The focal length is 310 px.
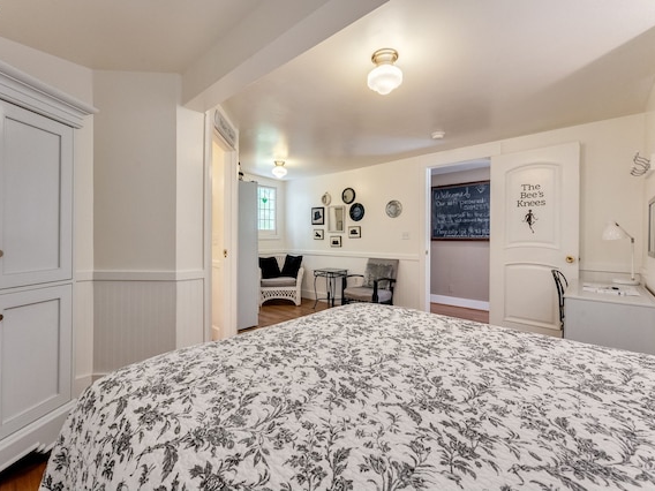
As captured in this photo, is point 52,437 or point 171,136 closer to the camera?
point 52,437

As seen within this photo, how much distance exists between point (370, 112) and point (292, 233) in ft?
11.5

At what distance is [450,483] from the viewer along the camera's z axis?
0.56m

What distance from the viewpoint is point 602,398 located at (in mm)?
893

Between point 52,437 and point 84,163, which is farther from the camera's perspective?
point 84,163

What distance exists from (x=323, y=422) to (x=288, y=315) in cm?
384

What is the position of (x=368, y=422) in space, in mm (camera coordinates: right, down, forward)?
(96, 422, 747)

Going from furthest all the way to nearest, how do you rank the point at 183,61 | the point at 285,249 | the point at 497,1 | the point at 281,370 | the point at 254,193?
the point at 285,249 → the point at 254,193 → the point at 183,61 → the point at 497,1 → the point at 281,370

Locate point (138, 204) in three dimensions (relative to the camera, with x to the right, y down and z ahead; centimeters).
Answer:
(-133, -29, 214)

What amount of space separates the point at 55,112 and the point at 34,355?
1.23 metres

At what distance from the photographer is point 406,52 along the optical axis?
1880mm

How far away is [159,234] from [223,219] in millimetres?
1062

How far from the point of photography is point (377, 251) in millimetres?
4854

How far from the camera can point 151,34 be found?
5.63ft

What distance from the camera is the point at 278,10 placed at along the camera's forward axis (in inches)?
56.2

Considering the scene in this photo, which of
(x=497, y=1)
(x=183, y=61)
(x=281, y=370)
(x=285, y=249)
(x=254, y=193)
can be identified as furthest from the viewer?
(x=285, y=249)

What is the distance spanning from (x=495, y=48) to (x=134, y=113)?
2.36 meters

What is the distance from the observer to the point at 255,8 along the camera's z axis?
5.01 ft

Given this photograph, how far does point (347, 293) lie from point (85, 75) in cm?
346

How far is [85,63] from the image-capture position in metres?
2.02

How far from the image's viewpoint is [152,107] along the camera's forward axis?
2147 millimetres

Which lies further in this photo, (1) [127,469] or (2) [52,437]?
(2) [52,437]

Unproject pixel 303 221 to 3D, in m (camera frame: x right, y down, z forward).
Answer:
(-0.45, -0.44, 5.79)
